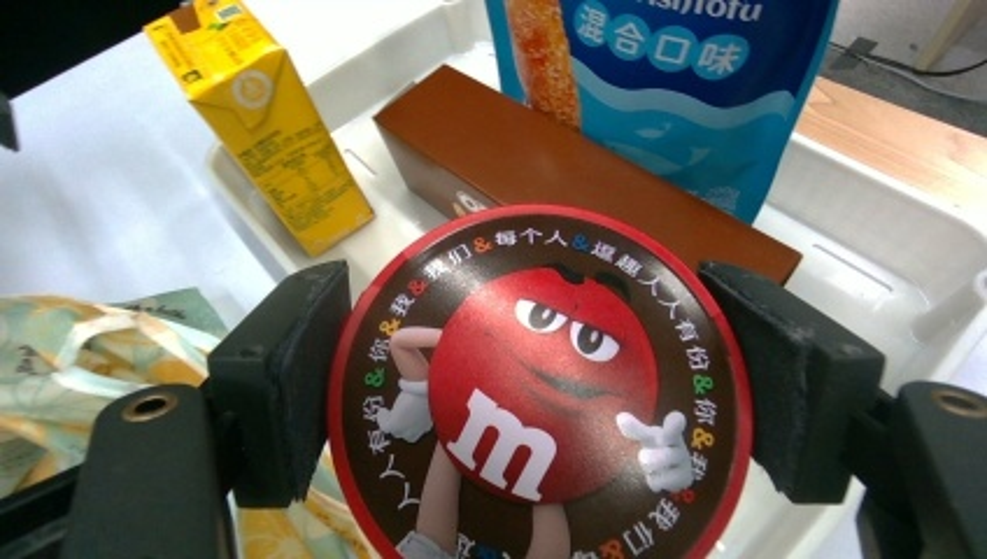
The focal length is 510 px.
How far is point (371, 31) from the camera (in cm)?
38.4
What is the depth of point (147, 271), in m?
0.288
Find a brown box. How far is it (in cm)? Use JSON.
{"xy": [557, 168], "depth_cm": 20.4}
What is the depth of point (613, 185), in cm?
19.5
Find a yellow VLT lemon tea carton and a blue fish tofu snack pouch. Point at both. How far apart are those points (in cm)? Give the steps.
Yellow VLT lemon tea carton: pixel (261, 133), depth ~ 20.5 cm
Blue fish tofu snack pouch: pixel (662, 80), depth ~ 17.4 cm
Difference in the image plane ~ 15.3 cm
Depth difference = 20.5 - 17.4 = 3.1 cm
Distance = sqrt(difference in the image plane**2 + depth difference**2) = sqrt(15.3**2 + 3.1**2) = 15.6 cm
